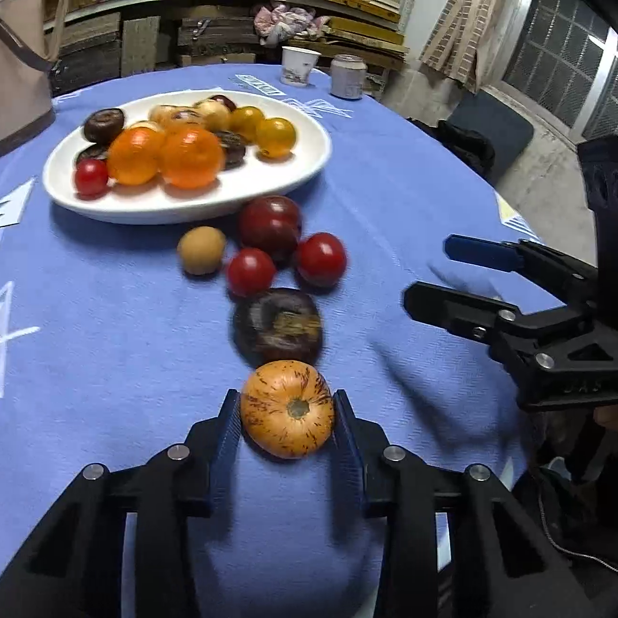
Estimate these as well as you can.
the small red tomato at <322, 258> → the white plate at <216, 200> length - 6.8 cm
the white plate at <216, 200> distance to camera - 15.0 cm
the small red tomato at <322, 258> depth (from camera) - 15.6 cm
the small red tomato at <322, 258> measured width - 2.9 cm
